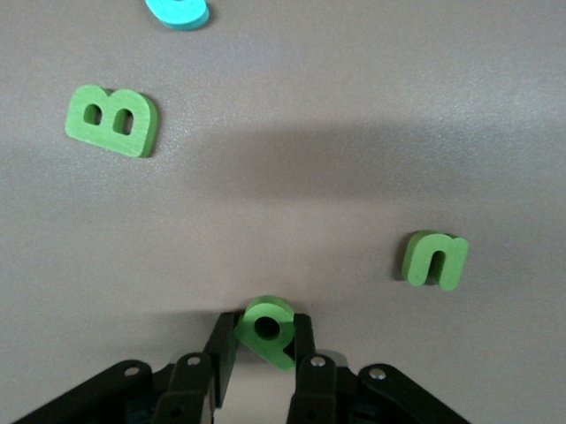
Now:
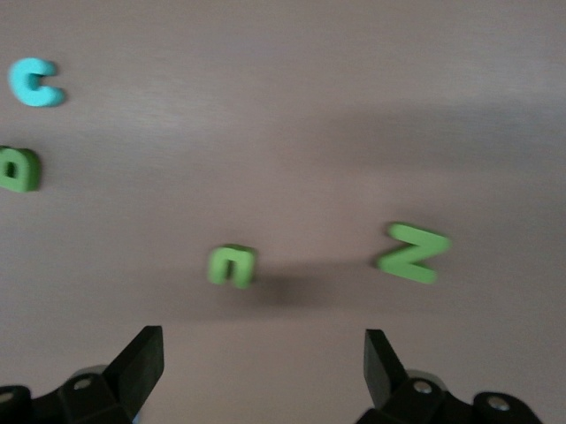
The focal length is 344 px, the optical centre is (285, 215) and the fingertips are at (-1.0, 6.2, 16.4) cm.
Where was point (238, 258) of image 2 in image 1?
[451, 247]
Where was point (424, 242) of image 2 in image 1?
out of view
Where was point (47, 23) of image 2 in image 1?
out of view
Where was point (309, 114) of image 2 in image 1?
out of view
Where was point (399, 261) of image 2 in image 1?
out of view
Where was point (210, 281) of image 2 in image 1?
[409, 282]
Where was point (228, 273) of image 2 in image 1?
[429, 271]
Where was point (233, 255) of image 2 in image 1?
[445, 244]
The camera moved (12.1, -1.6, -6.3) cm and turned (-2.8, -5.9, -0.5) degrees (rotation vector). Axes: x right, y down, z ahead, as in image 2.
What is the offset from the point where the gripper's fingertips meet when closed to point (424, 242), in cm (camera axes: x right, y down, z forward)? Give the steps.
In image 1: out of view, so can't triangulate
Estimated depth ≈ 18.9 cm
Right of the camera = (x - centre x) · depth / focal length = (424 - 285) · 18.9 / 344 = 7.6 cm
Down from the camera = (y - centre y) · depth / focal length = (242 - 215) · 18.9 / 344 = 1.5 cm
Offset = (right, down, depth) - fingertips = (7.6, 1.5, 18.9) - (-1.0, 6.2, 16.4) = (8.6, -4.7, 2.5) cm
Between the fingers? no
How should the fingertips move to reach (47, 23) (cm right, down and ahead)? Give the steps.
In image 1: out of view, so can't triangulate
Estimated depth ≈ 18.3 cm
Right of the camera ≈ -12.8 cm
Down from the camera ≈ -10.4 cm
Offset = (right, down, depth) - fingertips = (-12.8, -10.4, 18.3) - (-1.0, 6.2, 16.4) = (-11.8, -16.6, 1.9) cm
Between the fingers? no
